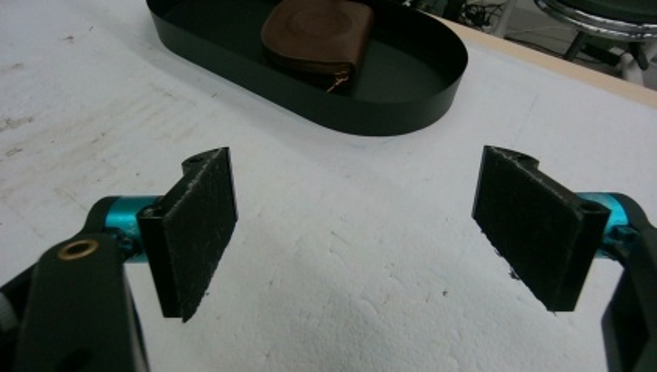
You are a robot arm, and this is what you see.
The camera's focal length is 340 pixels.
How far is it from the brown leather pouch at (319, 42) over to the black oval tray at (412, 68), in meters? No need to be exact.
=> 0.09
